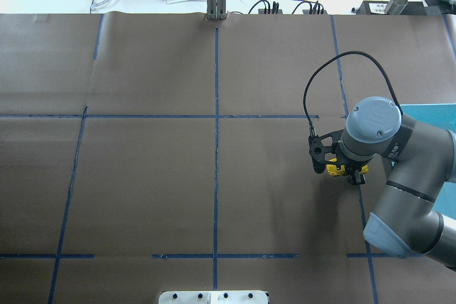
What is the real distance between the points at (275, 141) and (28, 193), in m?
0.703
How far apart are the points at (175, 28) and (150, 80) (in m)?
0.224
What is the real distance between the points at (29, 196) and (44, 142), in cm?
16.1
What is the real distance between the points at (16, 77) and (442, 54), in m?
1.391
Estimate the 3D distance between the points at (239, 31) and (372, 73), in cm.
46.3
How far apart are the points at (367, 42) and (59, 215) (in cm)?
109.2
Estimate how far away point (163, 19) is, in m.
1.026
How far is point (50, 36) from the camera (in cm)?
99.6
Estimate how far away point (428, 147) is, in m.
0.458
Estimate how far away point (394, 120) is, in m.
0.462
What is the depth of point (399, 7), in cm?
107.8
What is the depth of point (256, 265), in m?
0.749
